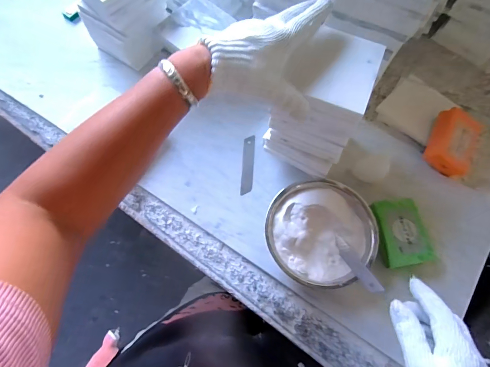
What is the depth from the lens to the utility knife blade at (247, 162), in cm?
52.0
